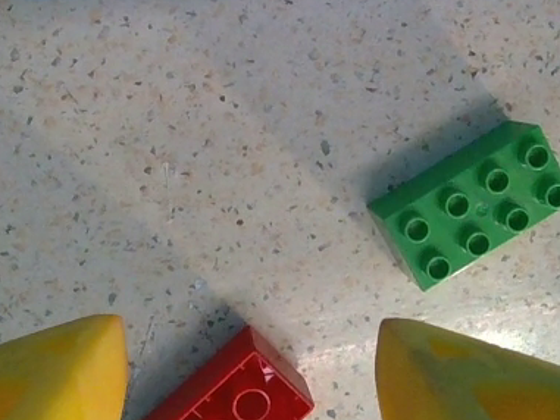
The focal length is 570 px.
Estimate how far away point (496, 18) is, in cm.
20.9
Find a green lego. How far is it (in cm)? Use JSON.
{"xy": [501, 184], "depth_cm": 19.5}
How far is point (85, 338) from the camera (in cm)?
7.9
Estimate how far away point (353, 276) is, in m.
0.216
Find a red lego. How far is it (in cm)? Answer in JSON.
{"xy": [247, 397], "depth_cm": 19.6}
